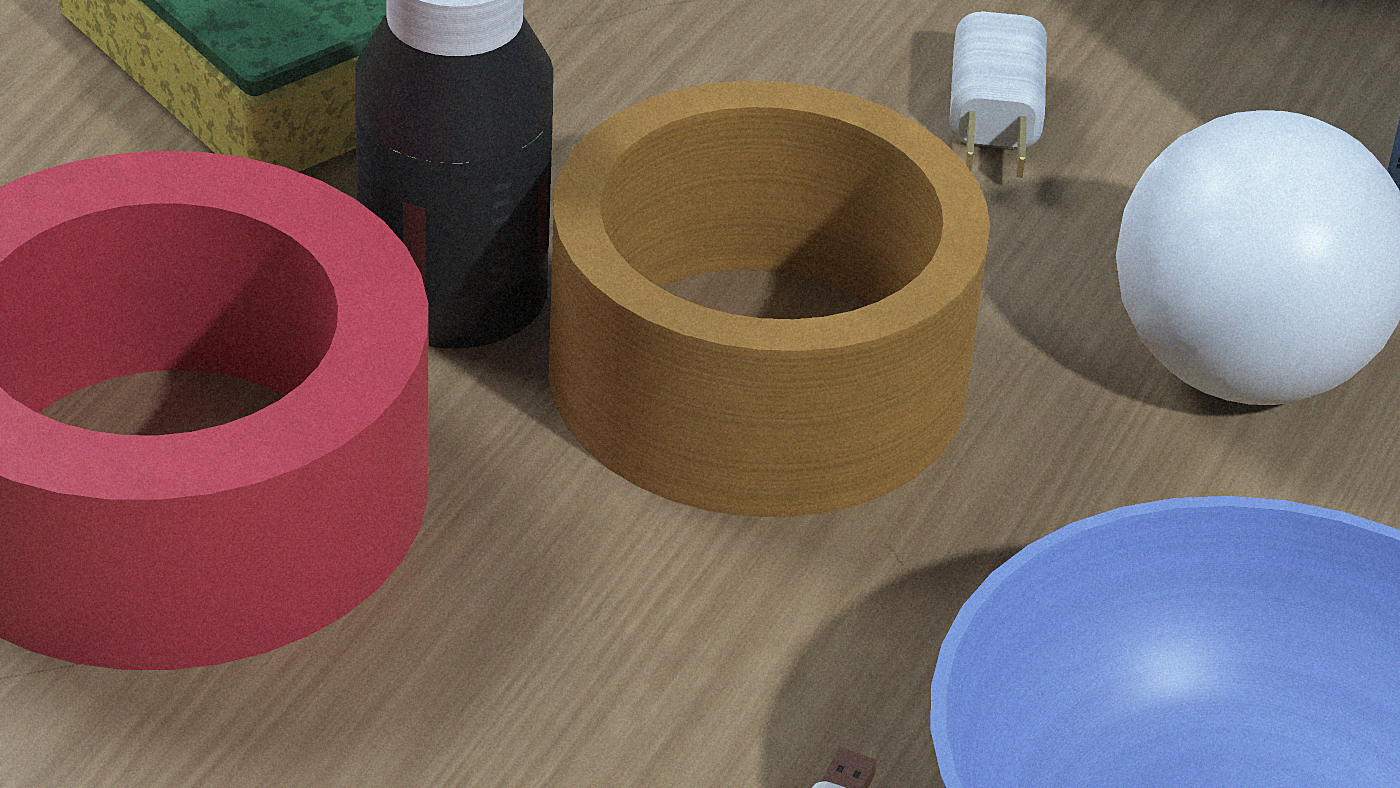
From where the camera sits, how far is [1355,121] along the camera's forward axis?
0.858 m

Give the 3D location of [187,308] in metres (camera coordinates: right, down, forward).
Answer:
(-0.115, -0.019, 0.749)

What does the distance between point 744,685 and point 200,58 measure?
22.2 centimetres

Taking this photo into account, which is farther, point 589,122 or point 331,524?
point 589,122

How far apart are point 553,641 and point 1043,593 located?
0.104 m

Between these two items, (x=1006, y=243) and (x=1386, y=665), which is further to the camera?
(x=1006, y=243)

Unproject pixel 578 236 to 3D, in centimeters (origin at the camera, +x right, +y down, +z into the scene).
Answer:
(-2.6, -3.4, 72.9)

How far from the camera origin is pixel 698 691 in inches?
27.31

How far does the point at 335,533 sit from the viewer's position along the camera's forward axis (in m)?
0.688

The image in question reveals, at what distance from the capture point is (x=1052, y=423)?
76.3cm

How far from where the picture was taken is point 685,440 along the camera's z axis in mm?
724

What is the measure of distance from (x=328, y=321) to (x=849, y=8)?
0.219 meters

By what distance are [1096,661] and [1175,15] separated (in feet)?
0.860

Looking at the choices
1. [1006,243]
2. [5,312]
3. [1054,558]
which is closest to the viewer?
[1054,558]

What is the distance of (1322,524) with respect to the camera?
0.684 meters

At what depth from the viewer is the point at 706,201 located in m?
0.783

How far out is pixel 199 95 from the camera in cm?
81.4

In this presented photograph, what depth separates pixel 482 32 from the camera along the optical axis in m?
0.724

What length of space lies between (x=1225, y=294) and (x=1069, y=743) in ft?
0.375

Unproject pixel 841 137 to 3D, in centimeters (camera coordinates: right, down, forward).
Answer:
(3.2, -5.9, 76.9)

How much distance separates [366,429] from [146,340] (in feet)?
0.317

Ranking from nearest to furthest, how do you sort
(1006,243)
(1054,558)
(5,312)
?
(1054,558), (5,312), (1006,243)
